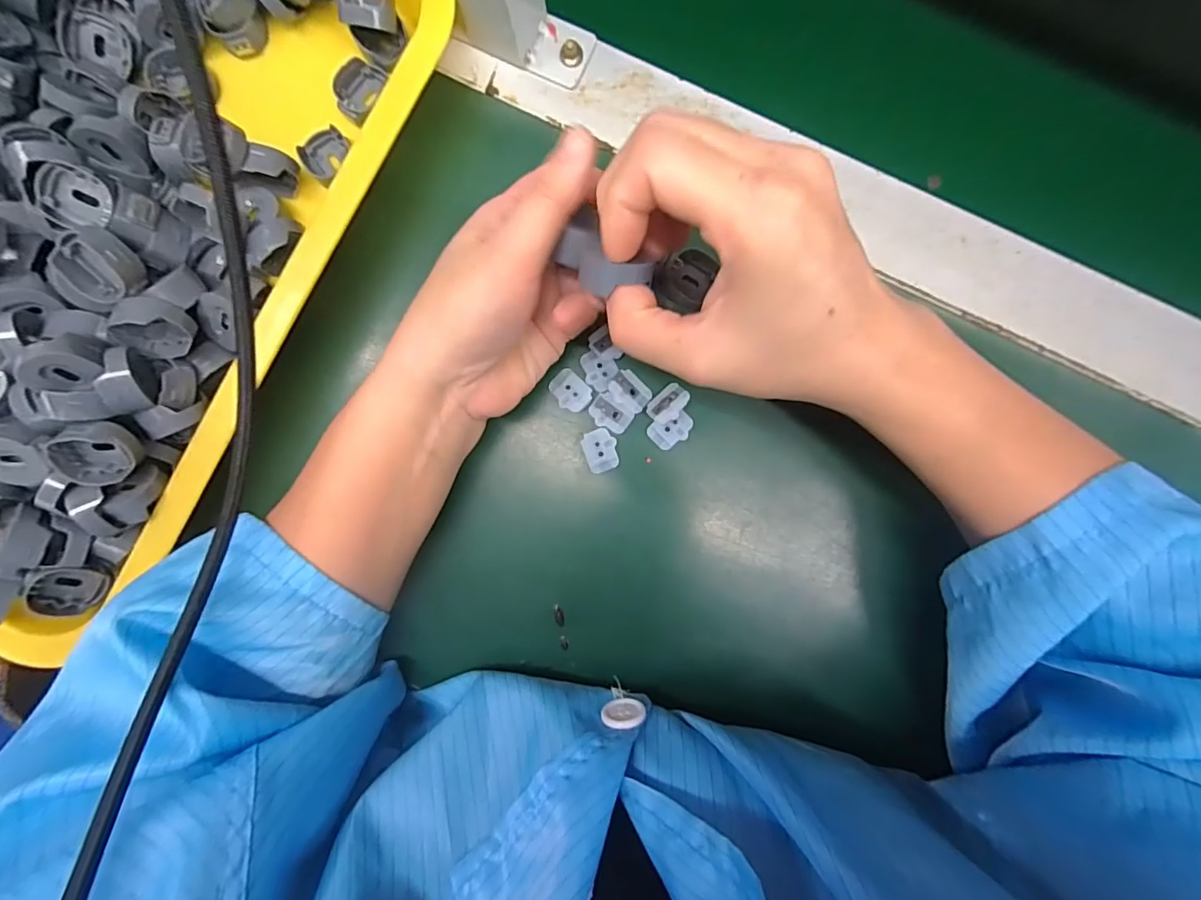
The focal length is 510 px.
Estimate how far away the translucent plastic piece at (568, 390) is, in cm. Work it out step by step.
Edge pixels: (554, 377), (586, 408)
Real size ≈ 2.3 cm
Apparent size = √((586 − 554)² + (408 − 377)²) = 45 px
Depth = focal length × real size / apparent size = 510 × 2.3 / 45 = 26.1 cm
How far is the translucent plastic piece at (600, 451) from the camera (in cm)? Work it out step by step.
Edge pixels: (594, 429), (610, 470)
Real size ≈ 2.3 cm
Apparent size = √((610 − 594)² + (470 − 429)²) = 44 px
Depth = focal length × real size / apparent size = 510 × 2.3 / 44 = 26.7 cm
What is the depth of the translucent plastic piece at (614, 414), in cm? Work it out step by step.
Edge pixels: (592, 402), (626, 429)
Real size ≈ 2.2 cm
Apparent size = √((626 − 592)² + (429 − 402)²) = 43 px
Depth = focal length × real size / apparent size = 510 × 2.2 / 43 = 26.1 cm
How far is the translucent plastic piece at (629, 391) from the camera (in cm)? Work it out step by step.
Edge pixels: (611, 378), (645, 407)
Real size ≈ 2.2 cm
Apparent size = √((645 − 611)² + (407 − 378)²) = 45 px
Depth = focal length × real size / apparent size = 510 × 2.2 / 45 = 24.9 cm
